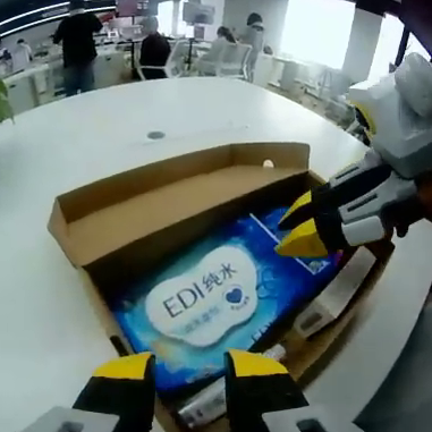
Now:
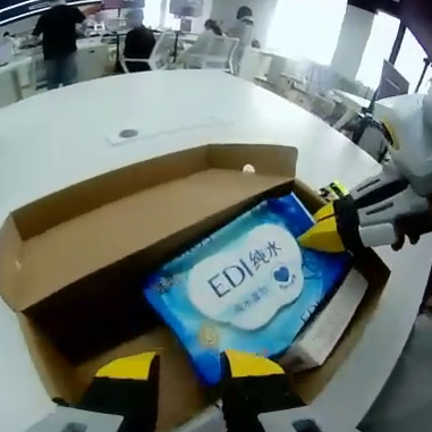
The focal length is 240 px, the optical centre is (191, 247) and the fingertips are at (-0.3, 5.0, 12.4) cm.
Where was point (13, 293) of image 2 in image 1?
[70, 254]
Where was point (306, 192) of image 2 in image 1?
[319, 181]
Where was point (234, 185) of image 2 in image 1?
[256, 176]
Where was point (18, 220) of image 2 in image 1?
[64, 204]
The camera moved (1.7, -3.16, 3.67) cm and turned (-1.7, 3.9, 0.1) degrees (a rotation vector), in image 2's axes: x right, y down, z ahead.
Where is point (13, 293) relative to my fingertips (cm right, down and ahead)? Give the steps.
In image 1: (70, 254)
Lens distortion: too large to triangulate
Estimated depth ≈ 13.5 cm
Right of the camera ≈ -12.9 cm
Down from the camera ≈ 3.3 cm
Offset = (right, down, depth) - fingertips = (-12.9, 3.3, 13.5) - (-0.3, 5.0, 12.4) = (-12.6, -1.7, 1.1) cm
Would the fingertips close on that exact spot? no
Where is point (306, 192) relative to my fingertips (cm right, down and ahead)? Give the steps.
In image 1: (319, 181)
Lens distortion: too large to triangulate
Estimated depth ≈ 24.0 cm
Right of the camera ≈ 12.8 cm
Down from the camera ≈ -6.1 cm
Offset = (right, down, depth) - fingertips = (12.8, -6.1, 24.0) - (-0.3, 5.0, 12.4) = (13.1, -11.1, 11.6) cm
Would the fingertips close on that exact spot? no
